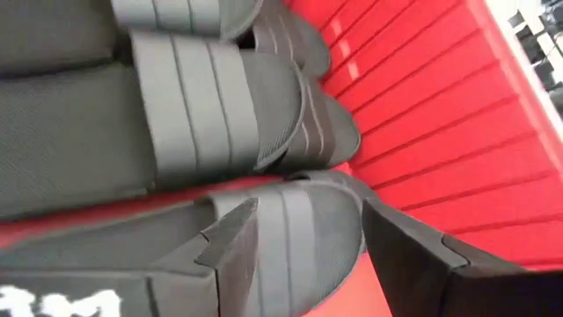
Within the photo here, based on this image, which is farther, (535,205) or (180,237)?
(535,205)

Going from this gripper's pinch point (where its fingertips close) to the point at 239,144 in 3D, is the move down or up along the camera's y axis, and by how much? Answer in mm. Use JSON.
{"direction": "up", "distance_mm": 28}

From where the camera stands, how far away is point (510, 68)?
0.749 feet

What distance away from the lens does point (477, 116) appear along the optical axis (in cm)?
24.9

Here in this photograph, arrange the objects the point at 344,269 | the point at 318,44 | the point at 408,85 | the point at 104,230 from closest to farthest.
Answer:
the point at 104,230
the point at 344,269
the point at 408,85
the point at 318,44

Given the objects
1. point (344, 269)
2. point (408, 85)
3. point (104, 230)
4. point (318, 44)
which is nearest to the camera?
point (104, 230)

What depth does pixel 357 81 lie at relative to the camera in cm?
34.6

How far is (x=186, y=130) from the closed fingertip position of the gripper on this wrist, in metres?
0.096

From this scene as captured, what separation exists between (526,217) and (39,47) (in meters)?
0.375

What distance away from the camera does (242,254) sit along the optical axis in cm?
7.8

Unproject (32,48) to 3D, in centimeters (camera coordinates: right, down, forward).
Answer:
(-15.6, -6.9, 17.6)

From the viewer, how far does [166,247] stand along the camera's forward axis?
0.180 m

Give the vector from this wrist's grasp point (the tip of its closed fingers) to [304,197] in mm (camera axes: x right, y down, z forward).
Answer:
(4, 7, 85)

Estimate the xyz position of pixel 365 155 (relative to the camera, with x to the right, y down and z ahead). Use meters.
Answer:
(0.102, -0.005, 0.350)

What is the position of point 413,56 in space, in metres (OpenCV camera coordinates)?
(0.132, -0.104, 0.287)

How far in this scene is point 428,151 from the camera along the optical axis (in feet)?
0.944

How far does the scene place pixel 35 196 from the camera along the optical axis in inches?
6.28

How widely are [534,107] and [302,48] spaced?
22.2cm

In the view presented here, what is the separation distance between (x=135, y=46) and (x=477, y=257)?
0.184 m

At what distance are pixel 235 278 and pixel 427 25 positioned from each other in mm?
295

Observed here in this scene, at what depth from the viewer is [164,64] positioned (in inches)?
6.62

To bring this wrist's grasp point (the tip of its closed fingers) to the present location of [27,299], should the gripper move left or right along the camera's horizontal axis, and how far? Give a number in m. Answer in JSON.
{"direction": "left", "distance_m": 0.042}

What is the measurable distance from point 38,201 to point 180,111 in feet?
0.310

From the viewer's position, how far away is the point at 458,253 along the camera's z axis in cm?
6.3

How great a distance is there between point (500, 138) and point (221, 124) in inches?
9.05

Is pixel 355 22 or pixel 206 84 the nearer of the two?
pixel 206 84

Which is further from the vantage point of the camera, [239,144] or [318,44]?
[318,44]
